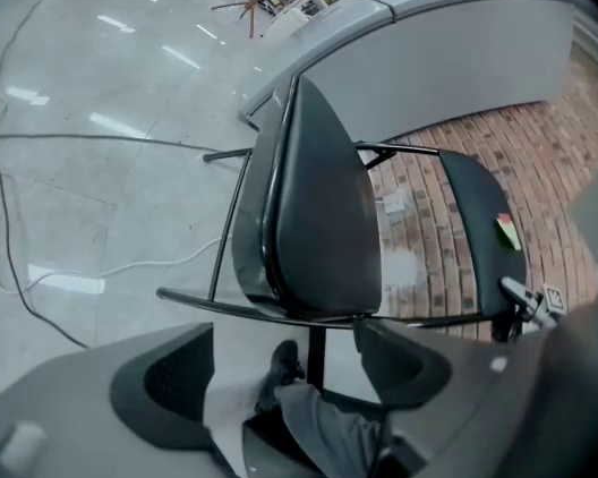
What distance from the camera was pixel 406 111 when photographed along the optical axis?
53.3 cm

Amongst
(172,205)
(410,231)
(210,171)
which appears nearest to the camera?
(172,205)

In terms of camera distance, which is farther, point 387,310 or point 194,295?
point 387,310

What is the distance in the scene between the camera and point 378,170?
68.8cm

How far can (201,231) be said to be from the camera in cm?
39.4

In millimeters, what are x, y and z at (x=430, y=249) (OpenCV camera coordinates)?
(431, 35, 488)

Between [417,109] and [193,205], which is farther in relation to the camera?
[417,109]

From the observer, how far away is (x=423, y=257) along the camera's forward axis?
1.640ft

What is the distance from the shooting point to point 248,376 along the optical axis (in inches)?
15.50

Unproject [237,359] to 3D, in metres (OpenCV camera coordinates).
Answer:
(-0.162, 0.328, 0.388)

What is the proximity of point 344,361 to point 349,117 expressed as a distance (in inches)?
37.63

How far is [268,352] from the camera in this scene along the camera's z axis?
1.541ft

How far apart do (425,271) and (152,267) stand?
748 mm

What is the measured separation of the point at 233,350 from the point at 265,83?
836 mm

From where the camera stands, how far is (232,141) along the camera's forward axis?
52.0cm

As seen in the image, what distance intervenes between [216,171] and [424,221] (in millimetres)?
692

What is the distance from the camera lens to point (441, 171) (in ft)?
1.693
